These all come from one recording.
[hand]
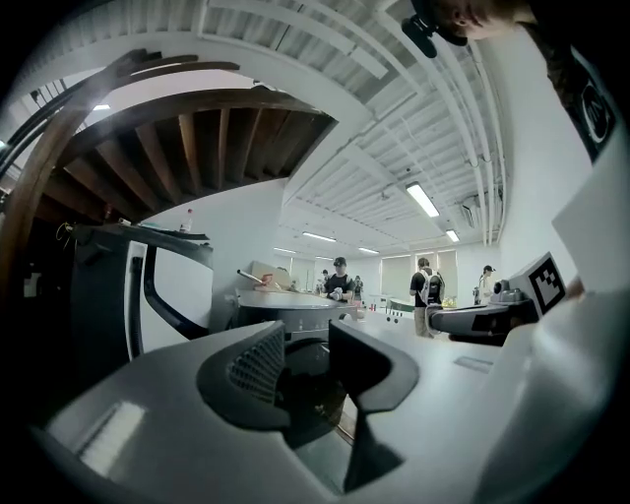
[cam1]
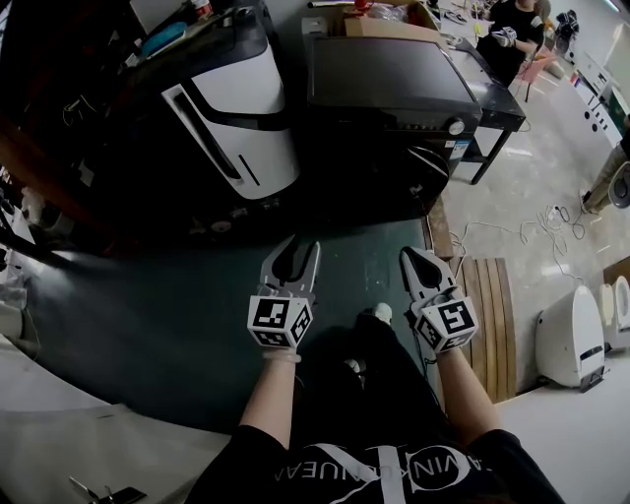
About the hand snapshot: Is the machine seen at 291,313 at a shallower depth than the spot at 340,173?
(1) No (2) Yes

2

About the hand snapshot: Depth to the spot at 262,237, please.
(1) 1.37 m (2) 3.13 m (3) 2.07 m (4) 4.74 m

3

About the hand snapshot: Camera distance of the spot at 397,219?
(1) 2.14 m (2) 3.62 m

2

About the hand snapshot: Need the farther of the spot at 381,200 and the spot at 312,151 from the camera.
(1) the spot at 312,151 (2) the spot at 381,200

2

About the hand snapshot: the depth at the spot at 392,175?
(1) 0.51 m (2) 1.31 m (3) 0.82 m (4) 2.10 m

4

